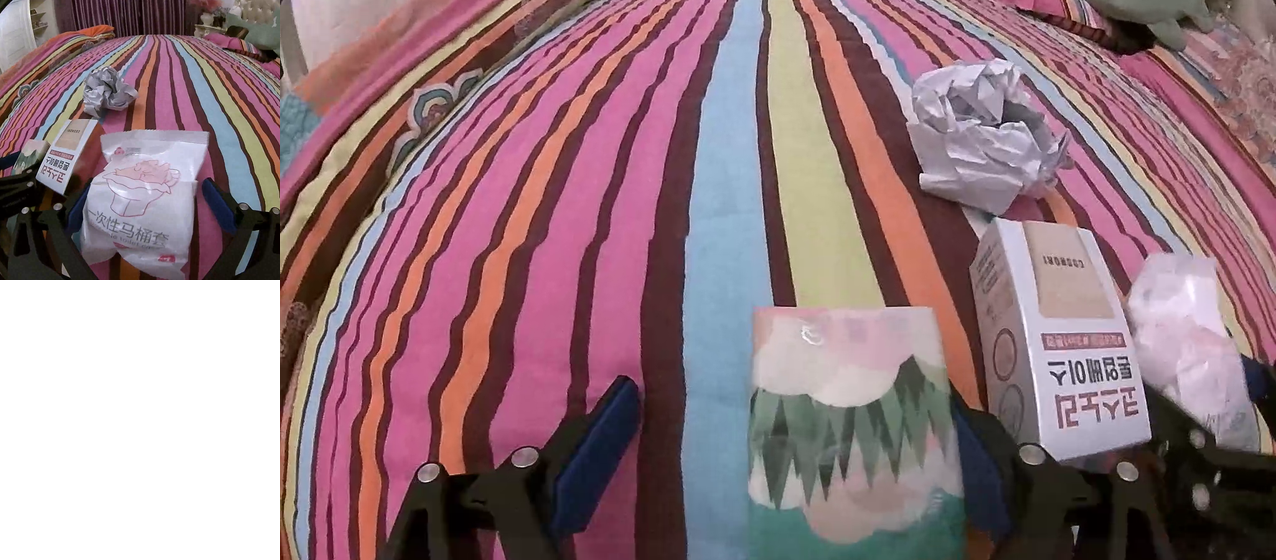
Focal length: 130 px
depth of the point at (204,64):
28 cm
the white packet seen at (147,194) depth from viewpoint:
7 cm
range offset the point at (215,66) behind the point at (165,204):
21 cm
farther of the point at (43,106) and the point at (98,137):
The point at (43,106)
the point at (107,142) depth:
11 cm
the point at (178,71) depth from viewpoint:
25 cm
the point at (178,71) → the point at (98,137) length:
23 cm
